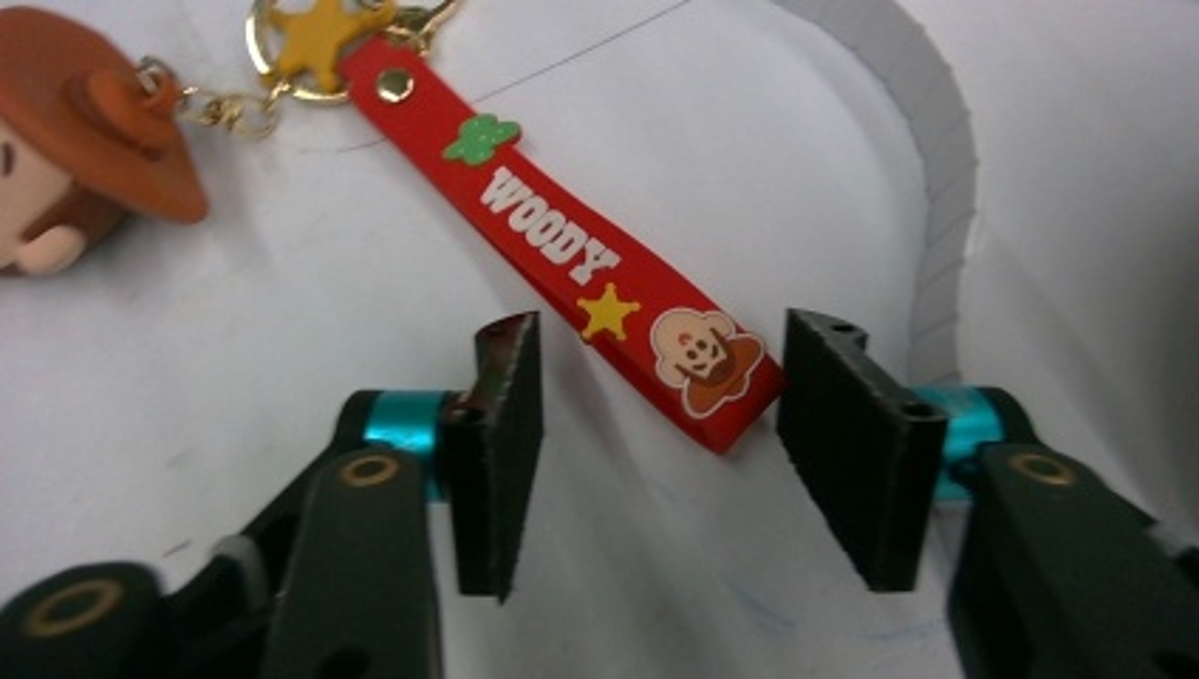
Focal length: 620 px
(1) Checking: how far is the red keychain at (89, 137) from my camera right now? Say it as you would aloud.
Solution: Ten centimetres
